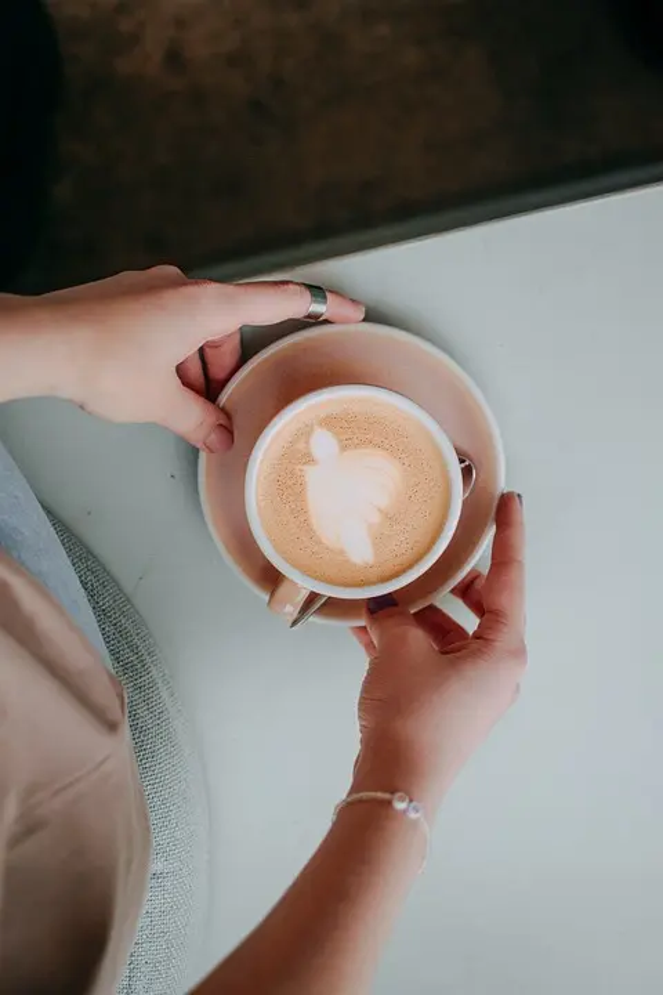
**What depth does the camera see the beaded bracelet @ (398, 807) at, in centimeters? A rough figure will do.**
Maybe 66 cm.

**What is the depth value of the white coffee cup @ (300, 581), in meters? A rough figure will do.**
Roughly 0.74 m.

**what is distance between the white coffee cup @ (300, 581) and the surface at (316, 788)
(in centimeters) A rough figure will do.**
About 15 cm, straight-line.

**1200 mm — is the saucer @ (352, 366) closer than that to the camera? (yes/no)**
Yes

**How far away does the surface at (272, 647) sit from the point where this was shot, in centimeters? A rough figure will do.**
I'd estimate 82 cm.

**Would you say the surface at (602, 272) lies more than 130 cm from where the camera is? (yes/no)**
No

